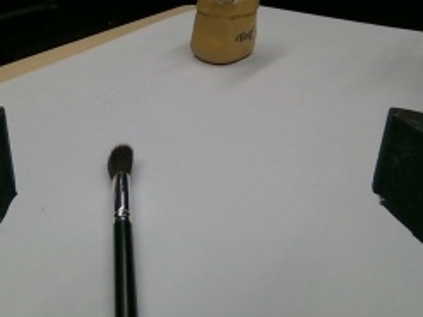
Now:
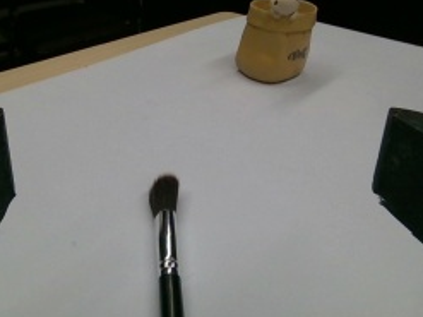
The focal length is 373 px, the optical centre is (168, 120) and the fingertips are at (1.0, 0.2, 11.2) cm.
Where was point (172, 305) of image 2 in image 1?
[123, 247]
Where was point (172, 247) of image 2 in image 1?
[125, 201]
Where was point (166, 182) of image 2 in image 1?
[121, 150]
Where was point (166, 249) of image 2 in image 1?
[121, 202]
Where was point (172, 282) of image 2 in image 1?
[124, 228]
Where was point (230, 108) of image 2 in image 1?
[185, 89]
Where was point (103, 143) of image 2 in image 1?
[69, 126]
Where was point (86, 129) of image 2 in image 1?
[54, 116]
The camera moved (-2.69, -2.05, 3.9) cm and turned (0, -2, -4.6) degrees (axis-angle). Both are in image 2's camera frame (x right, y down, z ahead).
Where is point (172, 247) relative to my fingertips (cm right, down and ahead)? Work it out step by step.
Match in image 1: (125, 201)
Lens distortion: small
Without the rotation = (125, 201) rotated by (0, 2, 4.6) degrees = (132, 198)
Disparity in y = 198 - 247 = -49 px
Pixels from centre = 198 - 120 = 78 px
Depth = (focal length * move down - pixels from centre * move ahead) / disparity = (373 * (-2.05) - 78 * 3.9) / (-49) = (-764.65 - 304.2) / (-49) = -1068.85 / (-49) = 21.8 cm
Right of the camera = (x - centre x) * depth / focal length = (172 - 168) * 21.8 / 373 = 0.2 cm
Down from the camera = (y - centre y) * depth / focal length = (247 - 120) * 21.8 / 373 = 7.4 cm
From the fingertips = (right, down, depth) - fingertips = (0.2, 7.4, 21.8) - (1.0, 0.2, 11.2) = (-0.8, 7.2, 10.6) cm
Would the fingertips close on that exact spot? no
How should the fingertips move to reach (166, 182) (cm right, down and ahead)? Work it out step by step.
Match in image 1: (121, 150)
Lens distortion: small
Without the rotation = (121, 150) rotated by (0, 2, 4.6) degrees = (132, 147)
Disparity in y = 147 - 182 = -35 px
Pixels from centre = 147 - 120 = 27 px
Depth = (focal length * move down - pixels from centre * move ahead) / disparity = (373 * (-2.05) - 27 * 3.9) / (-35) = (-764.65 - 105.3) / (-35) = -869.95 / (-35) = 24.9 cm
Right of the camera = (x - centre x) * depth / focal length = (166 - 168) * 24.9 / 373 = -0.1 cm
Down from the camera = (y - centre y) * depth / focal length = (182 - 120) * 24.9 / 373 = 4.1 cm
From the fingertips = (right, down, depth) - fingertips = (-0.1, 4.1, 24.9) - (1.0, 0.2, 11.2) = (-1.1, 3.9, 13.7) cm
Would the fingertips close on that exact spot? no
